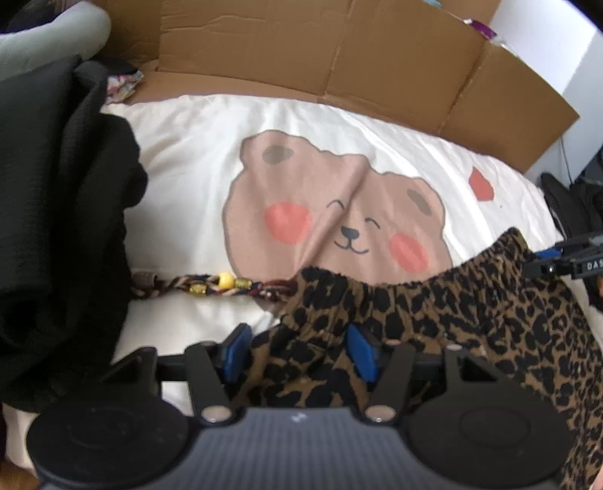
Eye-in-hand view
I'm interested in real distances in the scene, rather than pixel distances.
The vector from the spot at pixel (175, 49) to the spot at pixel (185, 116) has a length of 8.1 in.
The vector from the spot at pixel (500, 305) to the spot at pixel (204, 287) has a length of 8.4 in.
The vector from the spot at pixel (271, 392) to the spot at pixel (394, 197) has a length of 7.7 in.
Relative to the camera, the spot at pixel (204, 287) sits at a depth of 5.9 in.
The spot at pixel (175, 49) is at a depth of 11.6 in.
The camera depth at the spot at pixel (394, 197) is 9.6 in.
